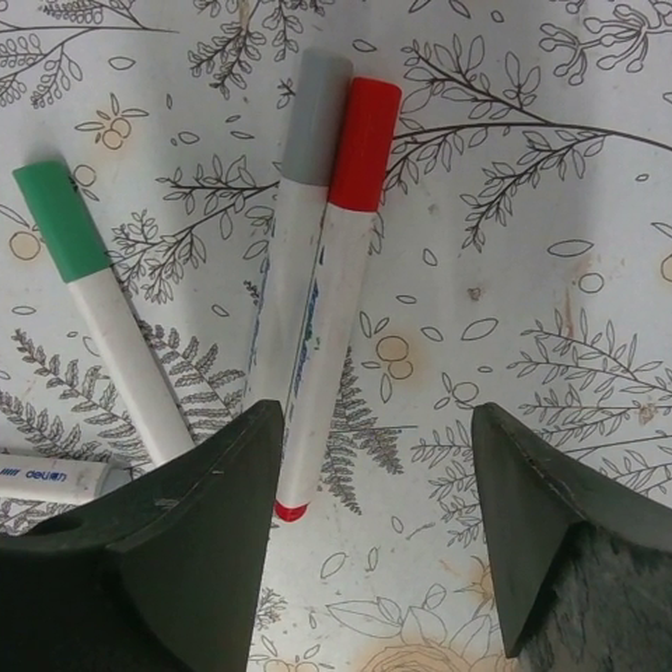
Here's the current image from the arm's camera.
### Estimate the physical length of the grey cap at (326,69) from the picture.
30 mm

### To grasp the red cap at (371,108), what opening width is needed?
12 mm

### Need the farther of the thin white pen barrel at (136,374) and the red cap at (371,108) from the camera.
the thin white pen barrel

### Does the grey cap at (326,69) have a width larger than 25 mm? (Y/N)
N

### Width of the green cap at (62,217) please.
13 mm

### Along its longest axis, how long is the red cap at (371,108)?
31 mm

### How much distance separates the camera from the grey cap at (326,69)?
143 mm

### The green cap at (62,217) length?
30 mm

